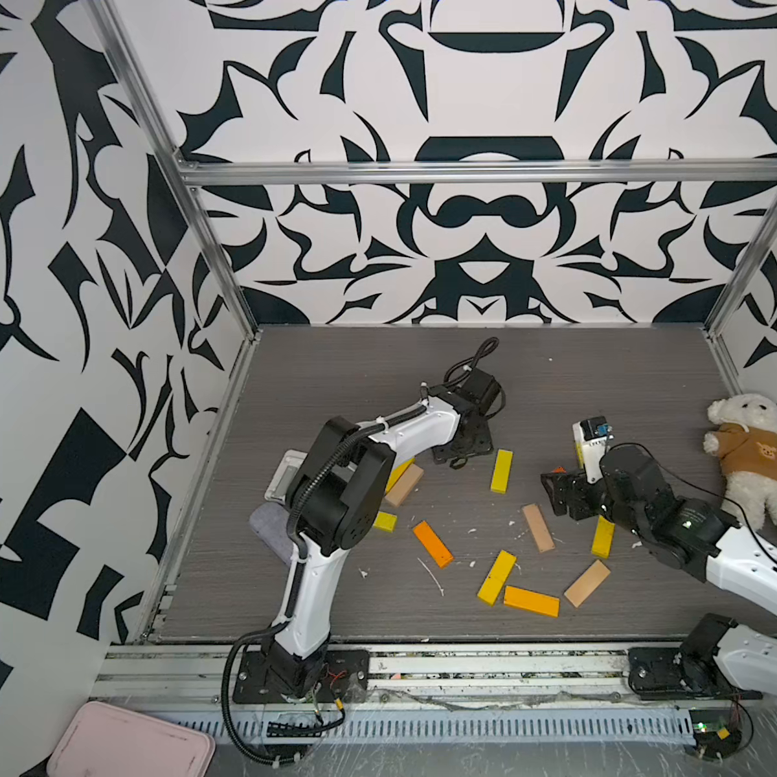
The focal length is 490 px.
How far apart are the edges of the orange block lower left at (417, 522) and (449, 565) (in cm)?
9.5
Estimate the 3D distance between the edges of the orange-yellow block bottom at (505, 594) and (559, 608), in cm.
9.3
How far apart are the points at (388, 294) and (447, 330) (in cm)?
17.2
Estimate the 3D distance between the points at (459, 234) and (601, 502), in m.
0.66
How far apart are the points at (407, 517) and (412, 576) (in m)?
0.11
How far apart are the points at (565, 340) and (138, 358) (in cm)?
92.3
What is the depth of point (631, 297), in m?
1.22
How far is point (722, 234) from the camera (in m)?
1.07
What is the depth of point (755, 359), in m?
1.13
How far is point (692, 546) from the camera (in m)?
0.55
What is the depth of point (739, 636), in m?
0.66
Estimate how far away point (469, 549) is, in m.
0.89
